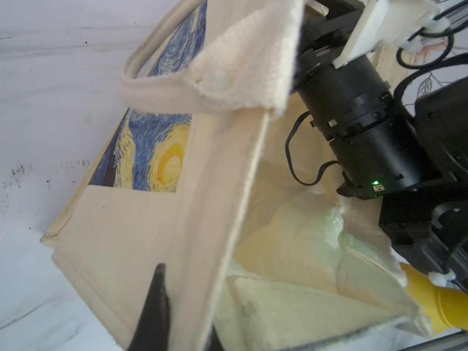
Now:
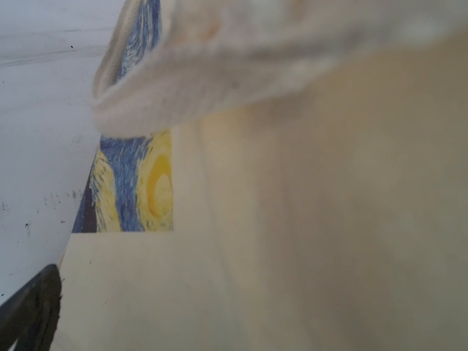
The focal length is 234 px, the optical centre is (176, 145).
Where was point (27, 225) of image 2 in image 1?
[48, 181]
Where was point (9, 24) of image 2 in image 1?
[36, 21]
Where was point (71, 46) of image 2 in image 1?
[85, 42]
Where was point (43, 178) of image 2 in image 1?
[60, 148]
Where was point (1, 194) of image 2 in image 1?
[29, 157]
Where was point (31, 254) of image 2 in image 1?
[50, 202]
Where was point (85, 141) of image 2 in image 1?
[93, 121]
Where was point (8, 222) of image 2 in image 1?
[34, 178]
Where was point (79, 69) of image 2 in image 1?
[91, 62]
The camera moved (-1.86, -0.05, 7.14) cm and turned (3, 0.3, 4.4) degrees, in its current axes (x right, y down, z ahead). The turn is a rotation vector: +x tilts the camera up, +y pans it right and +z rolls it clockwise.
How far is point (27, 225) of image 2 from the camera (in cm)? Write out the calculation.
Same point in image 1: (48, 181)
Lens distortion: small, but non-square pixels can throw off triangulation
Estimated depth ≈ 22.5 cm
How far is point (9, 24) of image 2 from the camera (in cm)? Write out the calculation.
Same point in image 1: (36, 21)
Lens distortion: small, but non-square pixels can throw off triangulation
Estimated depth ≈ 29.5 cm
